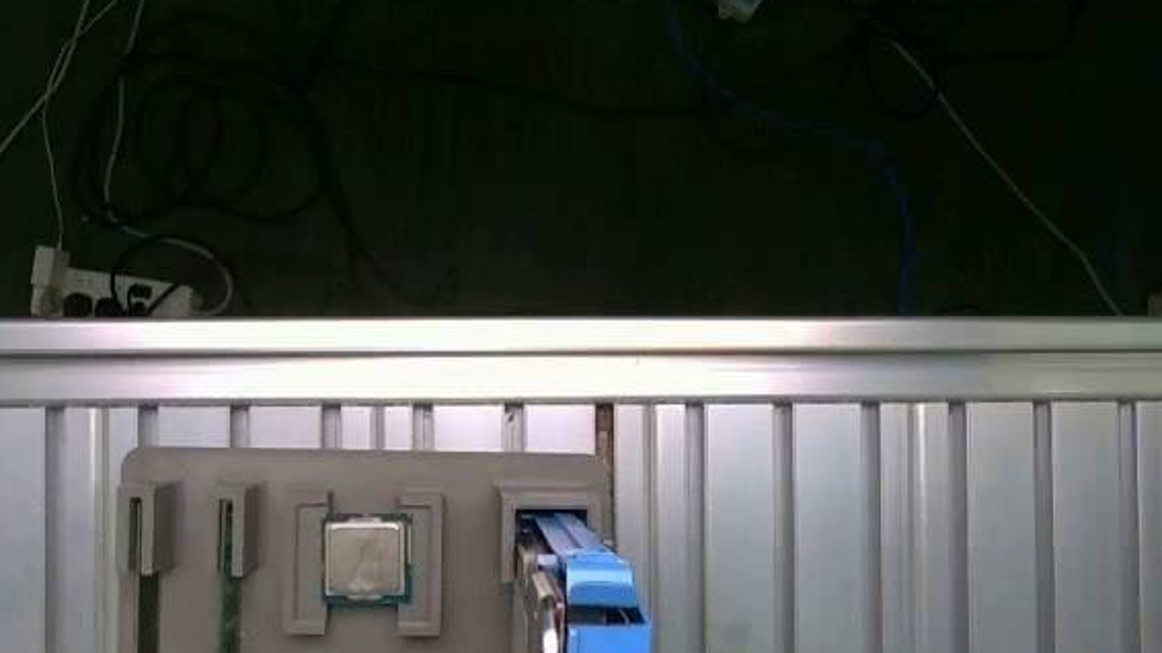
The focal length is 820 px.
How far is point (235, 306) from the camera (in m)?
1.165
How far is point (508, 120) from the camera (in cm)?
118.3
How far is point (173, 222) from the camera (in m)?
1.167
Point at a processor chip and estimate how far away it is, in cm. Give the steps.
Pixel: (366, 547)
Opposite edges: (366, 516), (366, 602)
Span in the image = 602 - 516 = 86 px
True span ≈ 3.5 cm
Depth = focal length × true span / span in the image = 820 × 3.5 / 86 = 33.4 cm
